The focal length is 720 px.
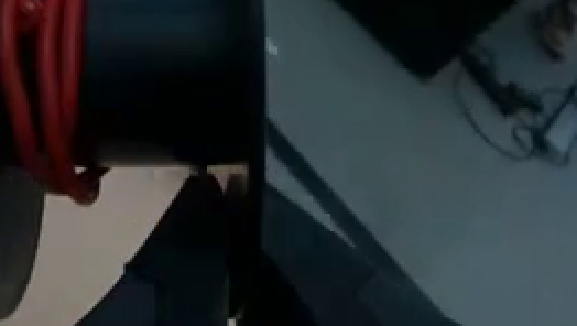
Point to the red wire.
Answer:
(38, 62)

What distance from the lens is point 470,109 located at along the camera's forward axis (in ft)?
7.376

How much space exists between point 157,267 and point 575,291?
6.869 ft

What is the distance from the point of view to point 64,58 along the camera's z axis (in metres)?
0.102

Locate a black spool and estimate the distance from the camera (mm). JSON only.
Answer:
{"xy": [109, 71], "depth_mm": 105}

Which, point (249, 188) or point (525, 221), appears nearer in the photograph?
point (249, 188)

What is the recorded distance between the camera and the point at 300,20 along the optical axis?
2.014 metres

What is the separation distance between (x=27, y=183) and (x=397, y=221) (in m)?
1.684

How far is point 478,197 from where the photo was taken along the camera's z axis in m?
2.011

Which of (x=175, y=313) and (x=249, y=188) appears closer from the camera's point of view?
(x=175, y=313)

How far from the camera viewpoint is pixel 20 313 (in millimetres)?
310

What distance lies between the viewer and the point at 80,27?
0.341 ft

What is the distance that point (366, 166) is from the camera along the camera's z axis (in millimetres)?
1819

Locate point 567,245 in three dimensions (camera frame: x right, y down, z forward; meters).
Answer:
(0.733, 0.213, 2.121)

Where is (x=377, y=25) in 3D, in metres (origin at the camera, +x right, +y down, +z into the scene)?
(0.249, -0.401, 2.117)

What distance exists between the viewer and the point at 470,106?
2.257 metres

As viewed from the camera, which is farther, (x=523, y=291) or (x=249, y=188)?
(x=523, y=291)

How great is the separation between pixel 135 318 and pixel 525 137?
2385 mm

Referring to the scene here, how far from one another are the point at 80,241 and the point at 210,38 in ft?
0.868
